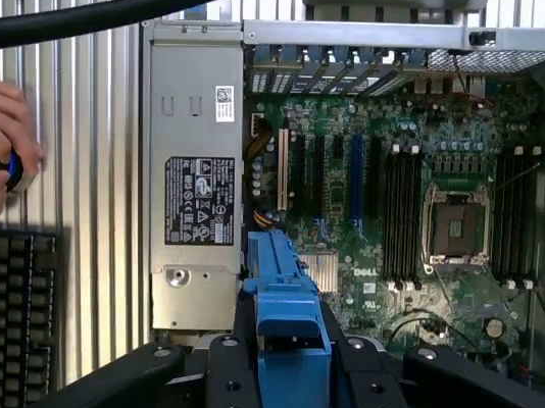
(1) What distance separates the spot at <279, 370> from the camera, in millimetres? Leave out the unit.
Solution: 112
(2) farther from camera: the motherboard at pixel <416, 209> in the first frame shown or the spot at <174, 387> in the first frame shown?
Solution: motherboard at pixel <416, 209> in the first frame shown
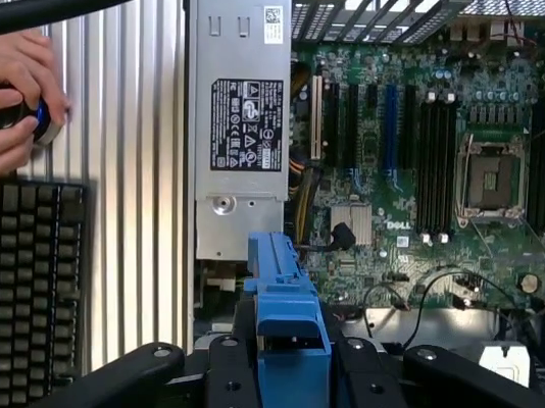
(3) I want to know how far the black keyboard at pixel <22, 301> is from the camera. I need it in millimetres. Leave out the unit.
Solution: 416
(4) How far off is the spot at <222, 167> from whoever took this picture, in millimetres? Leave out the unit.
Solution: 283
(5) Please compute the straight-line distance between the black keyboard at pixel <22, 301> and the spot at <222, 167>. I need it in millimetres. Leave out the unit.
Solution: 299
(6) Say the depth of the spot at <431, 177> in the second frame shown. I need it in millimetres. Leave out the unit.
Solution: 446
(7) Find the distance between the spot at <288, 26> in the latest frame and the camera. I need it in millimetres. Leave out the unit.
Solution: 281
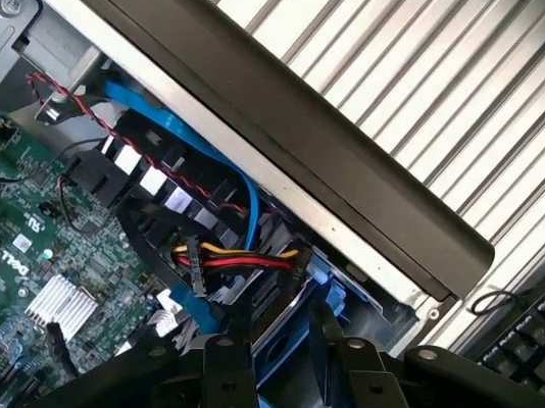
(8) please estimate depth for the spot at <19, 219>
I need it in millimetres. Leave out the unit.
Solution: 327
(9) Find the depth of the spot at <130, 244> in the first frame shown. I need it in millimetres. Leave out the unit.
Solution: 458
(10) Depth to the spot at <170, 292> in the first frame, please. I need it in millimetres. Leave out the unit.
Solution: 294
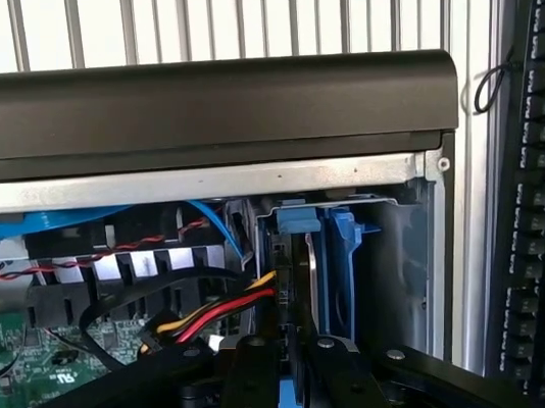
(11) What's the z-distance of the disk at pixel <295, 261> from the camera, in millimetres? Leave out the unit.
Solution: 173
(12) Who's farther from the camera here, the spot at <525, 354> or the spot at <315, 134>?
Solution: spot at <525, 354>
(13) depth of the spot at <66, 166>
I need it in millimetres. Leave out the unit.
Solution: 137
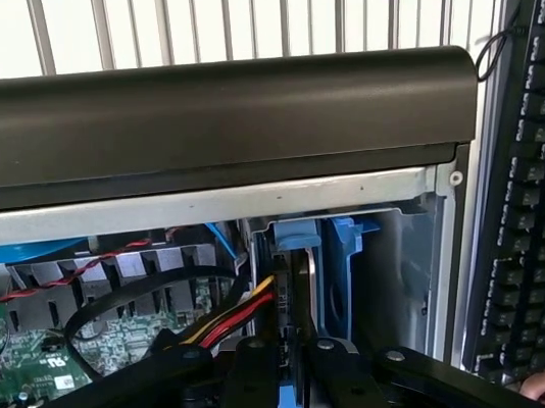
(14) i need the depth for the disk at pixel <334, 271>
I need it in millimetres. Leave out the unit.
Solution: 205
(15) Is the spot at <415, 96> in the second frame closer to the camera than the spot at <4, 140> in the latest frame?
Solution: nope
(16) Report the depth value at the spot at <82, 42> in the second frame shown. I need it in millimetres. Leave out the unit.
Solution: 430
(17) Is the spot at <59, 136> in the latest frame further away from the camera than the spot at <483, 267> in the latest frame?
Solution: nope
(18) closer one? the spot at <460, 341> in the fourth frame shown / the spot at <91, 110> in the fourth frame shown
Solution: spot at <91, 110> in the fourth frame shown
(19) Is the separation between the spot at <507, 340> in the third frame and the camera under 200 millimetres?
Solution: nope
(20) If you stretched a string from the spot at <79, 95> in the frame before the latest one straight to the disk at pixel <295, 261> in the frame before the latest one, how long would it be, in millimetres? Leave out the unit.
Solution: 106
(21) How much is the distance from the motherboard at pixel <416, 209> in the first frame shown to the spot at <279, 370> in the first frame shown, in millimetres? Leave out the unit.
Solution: 379
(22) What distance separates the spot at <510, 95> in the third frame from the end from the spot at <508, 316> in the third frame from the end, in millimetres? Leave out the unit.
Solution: 195
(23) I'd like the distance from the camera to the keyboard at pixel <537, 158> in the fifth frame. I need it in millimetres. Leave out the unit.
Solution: 308
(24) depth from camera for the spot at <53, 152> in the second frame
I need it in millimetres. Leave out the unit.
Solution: 436
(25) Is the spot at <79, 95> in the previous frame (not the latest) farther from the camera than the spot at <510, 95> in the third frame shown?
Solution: nope
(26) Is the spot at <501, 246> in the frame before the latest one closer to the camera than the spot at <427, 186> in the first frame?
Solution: yep
